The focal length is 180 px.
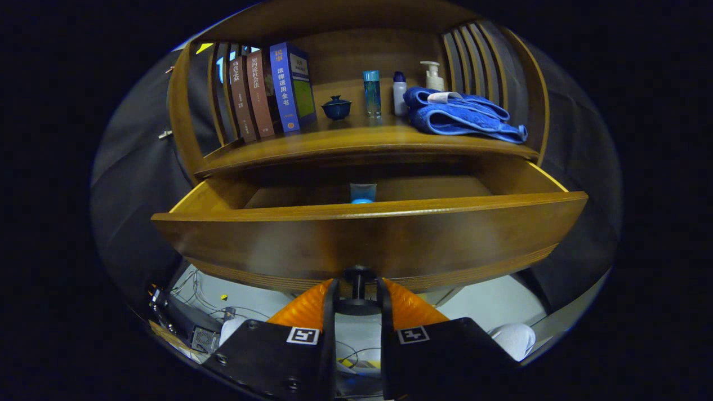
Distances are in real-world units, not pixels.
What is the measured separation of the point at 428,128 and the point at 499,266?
7.92 inches

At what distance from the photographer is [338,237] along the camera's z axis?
0.12m

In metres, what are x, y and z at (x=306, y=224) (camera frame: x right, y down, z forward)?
(-0.031, 0.017, 0.111)

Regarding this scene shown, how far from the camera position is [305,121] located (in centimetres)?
38.2

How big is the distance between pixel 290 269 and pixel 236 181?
0.25 meters

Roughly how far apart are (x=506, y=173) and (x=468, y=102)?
138 mm

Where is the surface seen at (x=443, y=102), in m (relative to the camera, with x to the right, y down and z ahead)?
(0.116, -0.154, 0.196)

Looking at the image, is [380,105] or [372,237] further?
[380,105]

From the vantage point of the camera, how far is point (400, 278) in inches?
5.60

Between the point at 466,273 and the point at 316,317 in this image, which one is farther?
the point at 466,273

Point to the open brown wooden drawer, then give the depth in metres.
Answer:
[366,234], 0.113 metres

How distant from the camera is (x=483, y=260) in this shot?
0.428 feet

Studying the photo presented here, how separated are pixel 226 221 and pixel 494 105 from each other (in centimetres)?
38.0

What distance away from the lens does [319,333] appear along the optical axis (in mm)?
60

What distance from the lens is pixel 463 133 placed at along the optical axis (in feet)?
0.70

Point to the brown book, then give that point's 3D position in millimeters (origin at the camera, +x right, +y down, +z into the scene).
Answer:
(260,93), at (-201, -259, 283)

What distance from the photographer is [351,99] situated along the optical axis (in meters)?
0.45

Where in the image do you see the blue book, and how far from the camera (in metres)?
(293, 88), 0.299 metres

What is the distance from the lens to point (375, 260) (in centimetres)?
12.9

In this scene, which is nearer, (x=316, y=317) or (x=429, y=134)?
(x=316, y=317)
